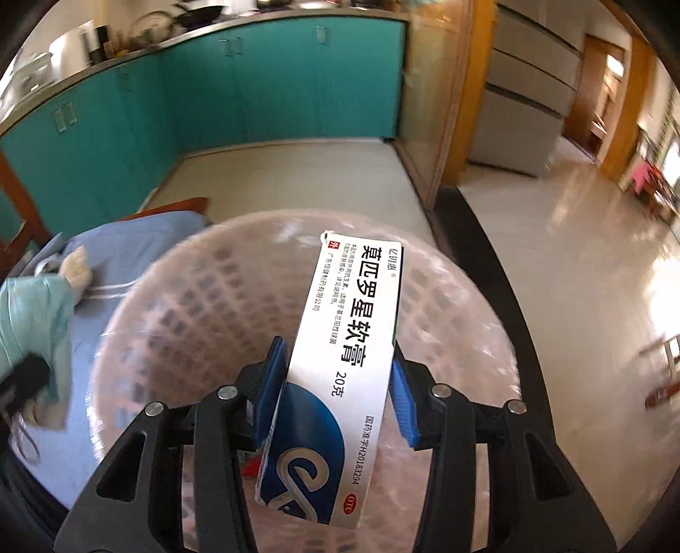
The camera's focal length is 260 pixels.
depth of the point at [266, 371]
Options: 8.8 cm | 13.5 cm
8.8 cm
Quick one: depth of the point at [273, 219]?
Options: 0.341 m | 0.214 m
0.214 m
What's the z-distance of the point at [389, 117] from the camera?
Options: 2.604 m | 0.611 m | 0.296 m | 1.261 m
1.261 m
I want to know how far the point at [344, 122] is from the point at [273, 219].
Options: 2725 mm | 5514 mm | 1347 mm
1347 mm
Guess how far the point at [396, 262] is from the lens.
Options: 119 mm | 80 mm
119 mm
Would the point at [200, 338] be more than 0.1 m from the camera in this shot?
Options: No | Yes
Yes
